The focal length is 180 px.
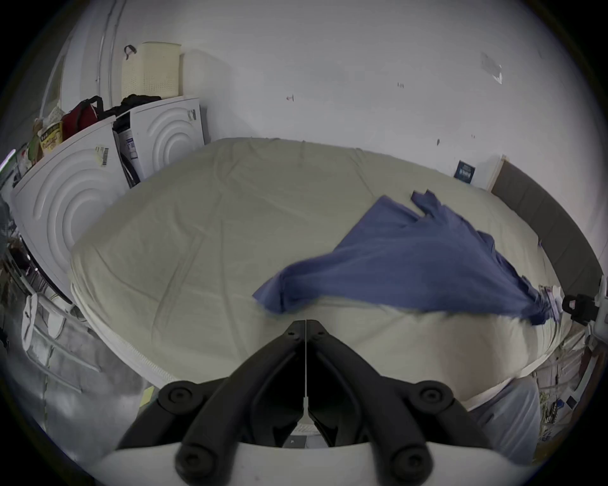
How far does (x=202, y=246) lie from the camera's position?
298mm

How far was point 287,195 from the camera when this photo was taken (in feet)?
1.43

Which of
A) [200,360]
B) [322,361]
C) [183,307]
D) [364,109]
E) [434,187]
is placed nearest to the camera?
[322,361]

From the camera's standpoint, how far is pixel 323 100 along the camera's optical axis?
844mm

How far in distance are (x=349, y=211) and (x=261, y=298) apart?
278mm

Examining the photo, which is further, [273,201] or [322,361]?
[273,201]

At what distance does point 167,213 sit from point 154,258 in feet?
0.51

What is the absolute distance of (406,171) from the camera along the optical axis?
0.71 meters

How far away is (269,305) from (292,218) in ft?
0.64

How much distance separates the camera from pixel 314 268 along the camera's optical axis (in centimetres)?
27.0

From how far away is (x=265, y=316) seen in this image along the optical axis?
0.715 feet

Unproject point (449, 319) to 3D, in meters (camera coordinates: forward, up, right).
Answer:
(0.213, -0.124, 0.238)

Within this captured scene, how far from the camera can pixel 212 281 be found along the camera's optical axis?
248 millimetres

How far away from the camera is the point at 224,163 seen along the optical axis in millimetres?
589

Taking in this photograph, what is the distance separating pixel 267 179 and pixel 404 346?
1.653ft

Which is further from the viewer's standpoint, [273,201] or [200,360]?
[273,201]

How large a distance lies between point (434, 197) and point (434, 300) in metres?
0.35

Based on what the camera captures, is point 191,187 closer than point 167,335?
No

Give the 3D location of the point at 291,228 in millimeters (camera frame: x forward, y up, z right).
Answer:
(344, 29, -24)

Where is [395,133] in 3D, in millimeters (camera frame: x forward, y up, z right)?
(887, 685, 568)

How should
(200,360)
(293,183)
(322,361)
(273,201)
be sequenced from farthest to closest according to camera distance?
(293,183), (273,201), (200,360), (322,361)

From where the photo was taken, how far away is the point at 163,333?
0.18m

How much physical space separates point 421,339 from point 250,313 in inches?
9.50
